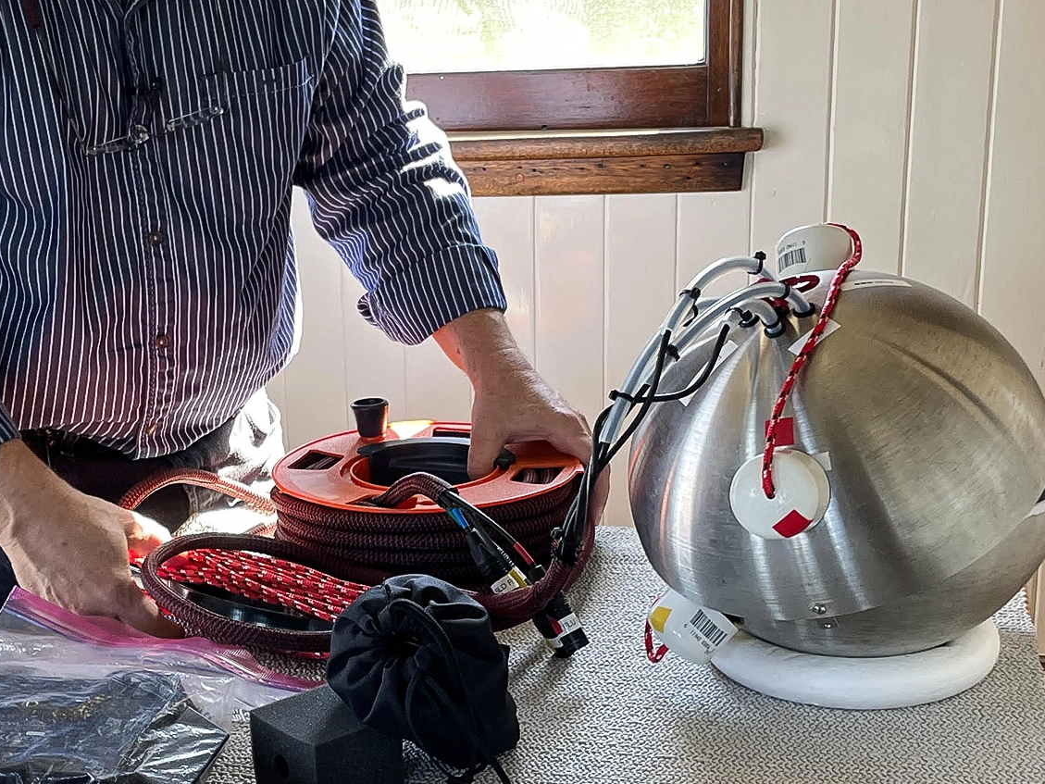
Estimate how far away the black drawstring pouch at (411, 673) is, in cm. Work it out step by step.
Edges: (334, 623), (518, 738)
Real size ≈ 13.1 cm
Size in pixels = √((518 - 334)² + (738 - 623)²) = 217 px
Focal length ≈ 1500 px
Distance from the camera = focal length × real size / size in pixels = 1500 × 13.1 / 217 = 90.6 cm
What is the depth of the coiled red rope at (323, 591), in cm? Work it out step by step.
Edges: (141, 564), (584, 567)
Real size ≈ 33.5 cm
Size in pixels = √((584 - 141)² + (567 - 564)²) = 443 px
Distance from the camera = focal length × real size / size in pixels = 1500 × 33.5 / 443 = 113.4 cm
